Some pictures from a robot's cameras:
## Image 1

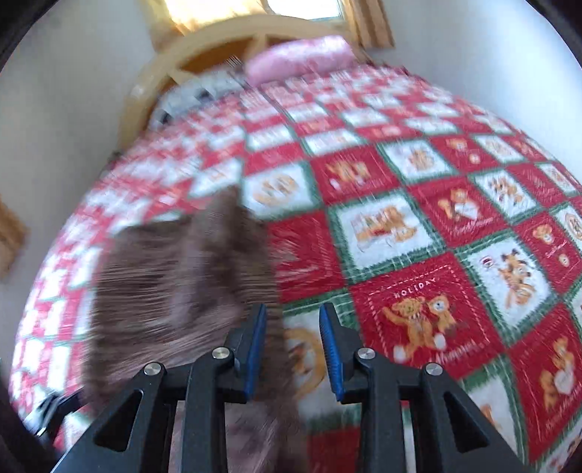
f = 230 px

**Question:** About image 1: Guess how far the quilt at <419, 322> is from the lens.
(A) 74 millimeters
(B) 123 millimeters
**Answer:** B

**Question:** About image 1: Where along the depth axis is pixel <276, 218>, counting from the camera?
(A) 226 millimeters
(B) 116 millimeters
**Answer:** A

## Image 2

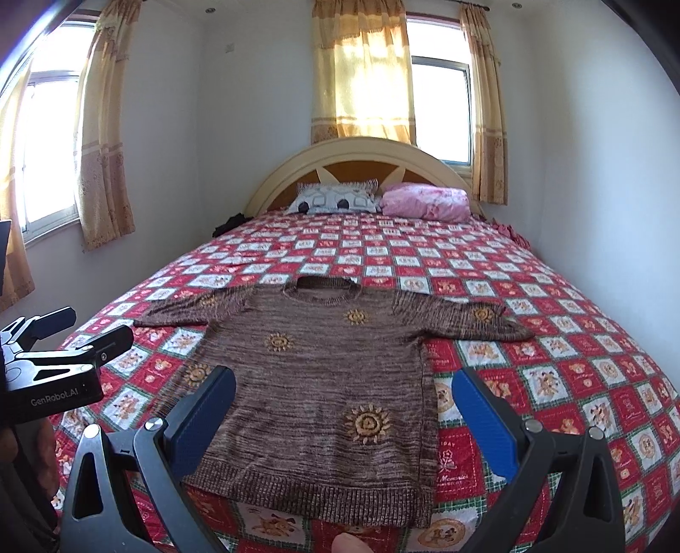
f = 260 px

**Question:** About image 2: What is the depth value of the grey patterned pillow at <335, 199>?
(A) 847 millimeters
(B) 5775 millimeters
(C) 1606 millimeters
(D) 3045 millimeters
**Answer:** C

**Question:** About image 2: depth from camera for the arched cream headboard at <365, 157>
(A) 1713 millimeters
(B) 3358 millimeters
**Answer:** A

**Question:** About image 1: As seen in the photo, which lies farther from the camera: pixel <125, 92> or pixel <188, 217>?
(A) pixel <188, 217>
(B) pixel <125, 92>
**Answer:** B

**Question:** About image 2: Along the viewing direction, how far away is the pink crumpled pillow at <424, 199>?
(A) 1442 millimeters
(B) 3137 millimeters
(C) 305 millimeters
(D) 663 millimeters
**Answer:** A

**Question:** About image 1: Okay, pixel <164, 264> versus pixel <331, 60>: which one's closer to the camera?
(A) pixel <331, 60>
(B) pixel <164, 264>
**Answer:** B

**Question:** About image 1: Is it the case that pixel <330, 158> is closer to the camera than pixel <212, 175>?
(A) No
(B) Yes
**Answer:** B

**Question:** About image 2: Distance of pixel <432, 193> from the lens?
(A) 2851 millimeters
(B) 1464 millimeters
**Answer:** B

